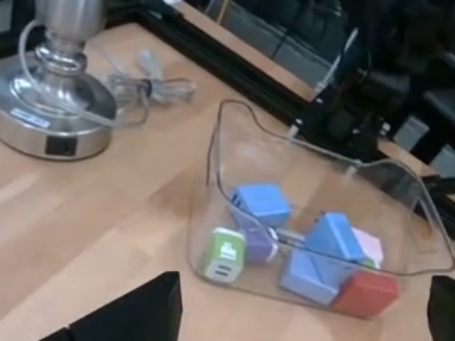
Question: As the wrist camera sees it, which direction, right or left, brings the gripper toward contact with the light blue block seen at (330, 239)?
Answer: right

Question: If the wrist camera were remounted upside down, on which side of the gripper would the red block seen at (370, 291) show up in its photos, left or right?
Answer: left

